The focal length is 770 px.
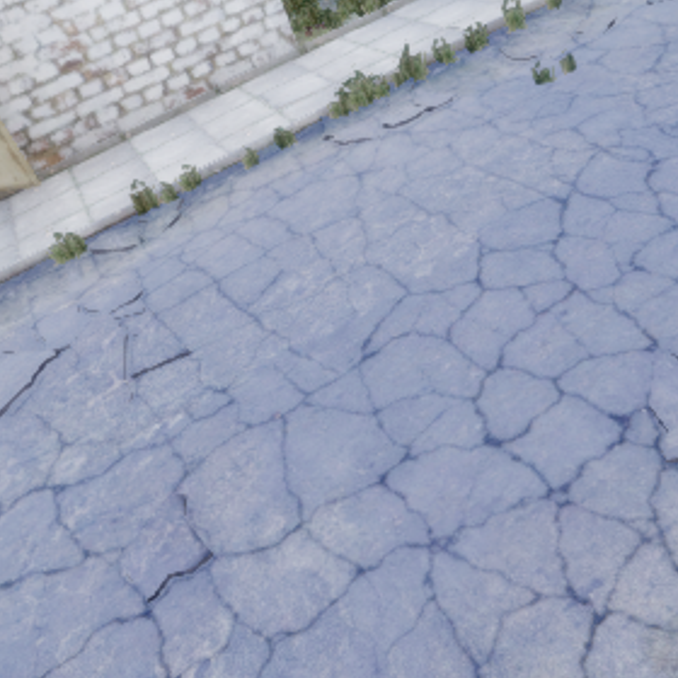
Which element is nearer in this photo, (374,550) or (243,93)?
(374,550)

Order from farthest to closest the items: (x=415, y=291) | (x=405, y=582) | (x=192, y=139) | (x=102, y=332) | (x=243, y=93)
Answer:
(x=243, y=93)
(x=192, y=139)
(x=102, y=332)
(x=415, y=291)
(x=405, y=582)

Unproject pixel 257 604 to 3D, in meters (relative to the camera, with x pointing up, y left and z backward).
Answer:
(-1.51, 0.45, -4.78)

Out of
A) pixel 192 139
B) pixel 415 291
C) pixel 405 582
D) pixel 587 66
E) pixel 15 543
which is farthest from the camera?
pixel 192 139

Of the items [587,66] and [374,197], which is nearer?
[374,197]

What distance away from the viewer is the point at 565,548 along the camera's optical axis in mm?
4303

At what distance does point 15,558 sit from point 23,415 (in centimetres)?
173

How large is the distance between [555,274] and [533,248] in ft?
1.50

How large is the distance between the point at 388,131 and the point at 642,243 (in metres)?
4.15

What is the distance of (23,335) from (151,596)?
4.20 meters

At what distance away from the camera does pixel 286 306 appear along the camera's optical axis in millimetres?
7088

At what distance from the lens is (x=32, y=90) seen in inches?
473

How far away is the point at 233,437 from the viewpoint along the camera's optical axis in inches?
236

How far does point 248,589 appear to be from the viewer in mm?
4885

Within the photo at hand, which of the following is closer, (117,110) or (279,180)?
(279,180)

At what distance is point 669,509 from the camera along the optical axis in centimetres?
424

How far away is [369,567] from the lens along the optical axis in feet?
15.4

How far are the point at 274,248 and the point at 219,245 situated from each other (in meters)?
0.80

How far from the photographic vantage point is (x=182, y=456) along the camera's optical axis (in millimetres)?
6023

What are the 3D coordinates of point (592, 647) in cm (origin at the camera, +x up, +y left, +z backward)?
(-146, -123, -387)

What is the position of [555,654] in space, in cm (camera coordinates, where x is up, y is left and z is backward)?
(-151, -107, -391)

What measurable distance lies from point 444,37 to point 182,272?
583 centimetres

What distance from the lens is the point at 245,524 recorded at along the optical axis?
17.3 feet
